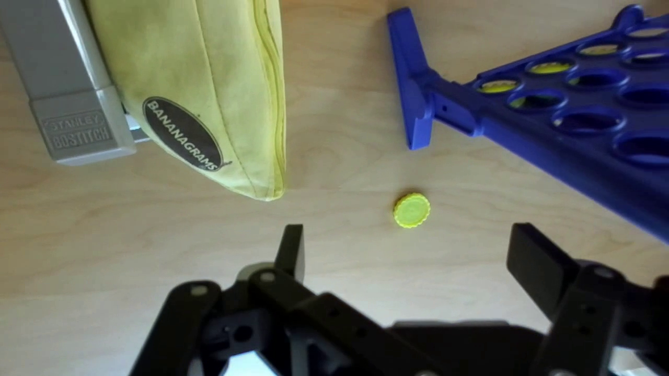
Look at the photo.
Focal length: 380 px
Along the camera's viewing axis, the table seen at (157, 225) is 0.273 m out.
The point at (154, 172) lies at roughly 0.255 m from the camera.
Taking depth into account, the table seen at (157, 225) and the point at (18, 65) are 0.134 m apart.
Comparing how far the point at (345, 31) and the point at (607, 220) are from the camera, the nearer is the point at (345, 31).
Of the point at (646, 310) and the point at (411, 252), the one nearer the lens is the point at (646, 310).
